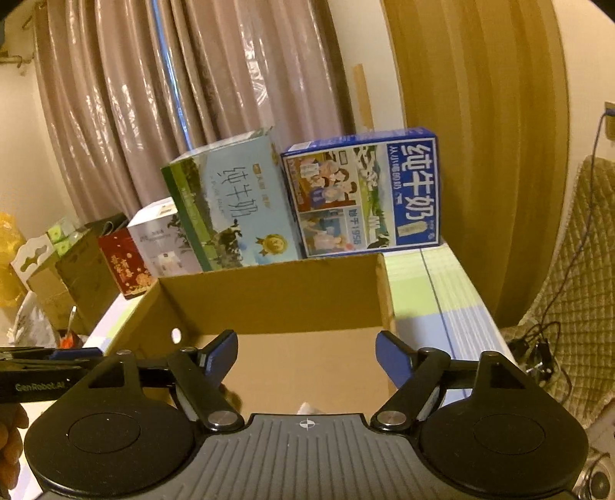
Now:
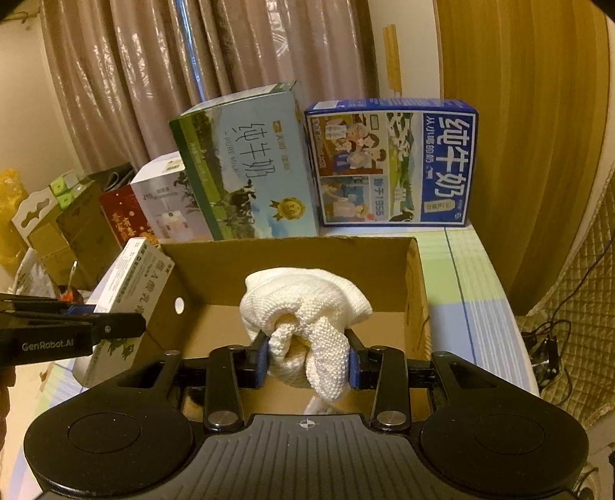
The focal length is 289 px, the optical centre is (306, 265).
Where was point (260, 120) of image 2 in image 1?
[242, 163]
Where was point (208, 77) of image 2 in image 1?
[194, 126]
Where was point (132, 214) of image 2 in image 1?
[129, 255]
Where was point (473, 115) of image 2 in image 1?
[432, 139]
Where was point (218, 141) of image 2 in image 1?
[205, 185]
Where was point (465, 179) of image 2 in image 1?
[433, 200]
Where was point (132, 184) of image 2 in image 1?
[128, 227]
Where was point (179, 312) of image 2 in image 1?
[176, 341]
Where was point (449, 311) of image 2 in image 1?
[428, 321]
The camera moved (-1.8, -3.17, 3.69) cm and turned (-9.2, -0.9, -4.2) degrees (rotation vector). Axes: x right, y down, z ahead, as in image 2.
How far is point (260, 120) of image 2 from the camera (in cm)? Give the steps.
Same point in image 1: (242, 163)
Lens distortion: too large to triangulate
Depth: about 37.9 cm
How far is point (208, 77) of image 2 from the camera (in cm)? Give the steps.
Same point in image 1: (194, 126)
Lens distortion: too large to triangulate
Depth: about 106.1 cm
